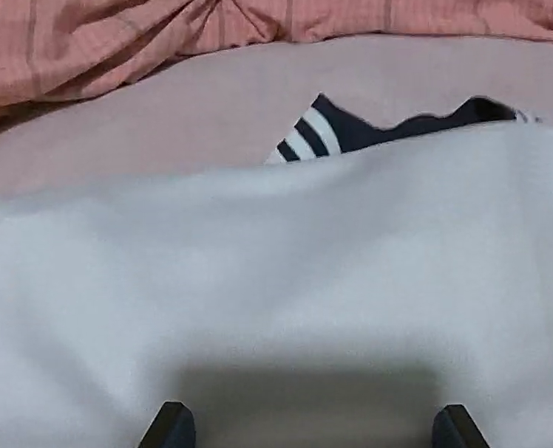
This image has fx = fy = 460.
1. How much distance separates the camera from the spot at pixel column 32, row 120?
a. 16.9 inches b. 28.0 inches c. 46.4 inches d. 76.8 inches
a
2. What's the distance from my viewpoint to the spot at pixel column 364, row 54?
a. 16.5 inches b. 24.4 inches
a
3. What depth does the camera see the spot at pixel column 294, row 172 at?
a. 4.1 inches b. 7.4 inches c. 1.2 inches d. 2.2 inches
b
4. I want to know how far the spot at pixel column 364, row 412 is from the spot at pixel column 32, row 120.
a. 18.0 inches b. 33.6 inches
a
5. Kindly provide the distance between the spot at pixel column 62, row 359 and the spot at pixel column 294, row 172.
a. 4.5 inches b. 9.5 inches
a
6. How far into the scene is the spot at pixel column 403, row 321, counting from the camera?
a. 5.2 inches b. 3.5 inches
a
